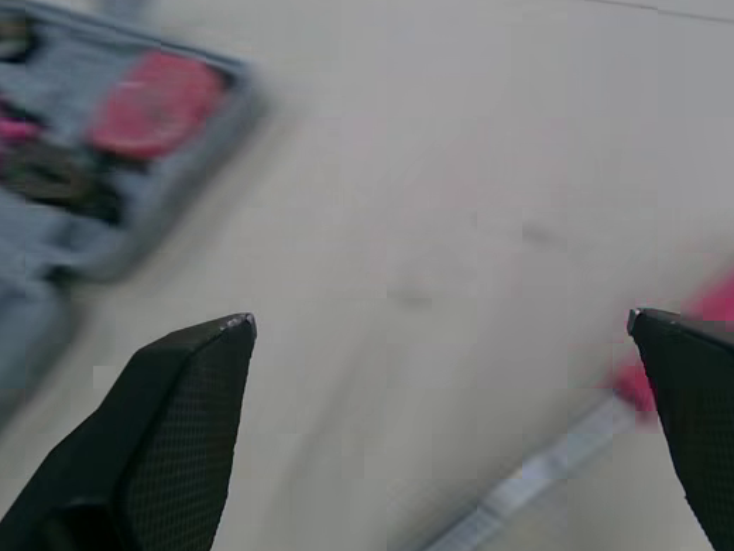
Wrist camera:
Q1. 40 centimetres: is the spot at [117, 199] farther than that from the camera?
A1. no

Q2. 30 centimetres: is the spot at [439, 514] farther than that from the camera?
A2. no

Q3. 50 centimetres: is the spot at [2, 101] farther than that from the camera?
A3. no

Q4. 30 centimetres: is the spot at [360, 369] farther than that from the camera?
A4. no

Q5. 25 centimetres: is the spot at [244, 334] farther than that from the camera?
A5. no

